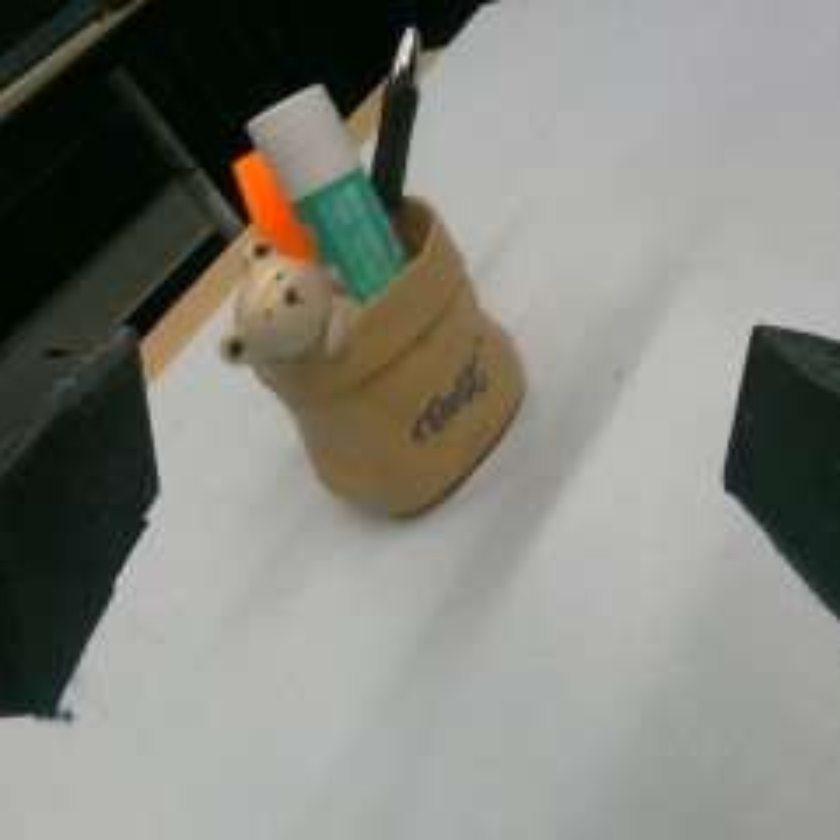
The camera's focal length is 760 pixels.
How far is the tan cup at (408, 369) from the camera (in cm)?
25.3
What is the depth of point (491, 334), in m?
0.257
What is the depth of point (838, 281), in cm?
24.3
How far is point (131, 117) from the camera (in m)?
1.693
